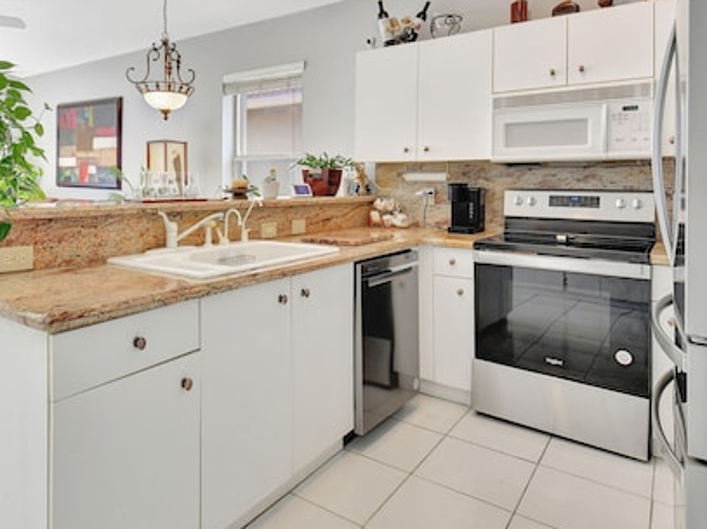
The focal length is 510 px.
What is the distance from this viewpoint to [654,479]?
2321 mm

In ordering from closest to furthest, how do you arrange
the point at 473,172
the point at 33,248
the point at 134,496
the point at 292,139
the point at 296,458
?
1. the point at 134,496
2. the point at 33,248
3. the point at 296,458
4. the point at 473,172
5. the point at 292,139

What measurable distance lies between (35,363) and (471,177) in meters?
2.88

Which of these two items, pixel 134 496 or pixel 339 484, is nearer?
pixel 134 496

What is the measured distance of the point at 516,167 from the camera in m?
3.29

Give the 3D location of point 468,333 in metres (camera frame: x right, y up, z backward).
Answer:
(0.60, -0.36, -2.83)

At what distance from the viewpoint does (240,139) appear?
4683 millimetres

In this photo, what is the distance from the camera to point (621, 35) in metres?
2.60

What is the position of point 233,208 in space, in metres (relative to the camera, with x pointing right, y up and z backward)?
(-0.60, 0.28, -2.48)

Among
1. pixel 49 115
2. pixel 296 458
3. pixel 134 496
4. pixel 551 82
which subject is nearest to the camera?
pixel 134 496

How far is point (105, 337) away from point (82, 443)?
0.25 meters

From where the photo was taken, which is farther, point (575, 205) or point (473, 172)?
point (473, 172)

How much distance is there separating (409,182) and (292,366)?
6.80 feet

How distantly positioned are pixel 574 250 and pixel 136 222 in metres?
1.98

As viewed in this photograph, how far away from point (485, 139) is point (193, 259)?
72.0 inches

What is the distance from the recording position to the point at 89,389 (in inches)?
48.1

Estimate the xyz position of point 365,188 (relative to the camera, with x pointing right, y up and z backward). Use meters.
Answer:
(0.08, 0.57, -3.77)

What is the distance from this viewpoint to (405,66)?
320cm

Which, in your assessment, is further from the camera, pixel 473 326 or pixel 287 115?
pixel 287 115

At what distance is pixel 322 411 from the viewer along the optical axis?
2200 mm

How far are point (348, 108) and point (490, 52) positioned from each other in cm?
131

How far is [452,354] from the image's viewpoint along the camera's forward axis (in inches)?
114

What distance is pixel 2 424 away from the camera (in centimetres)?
125
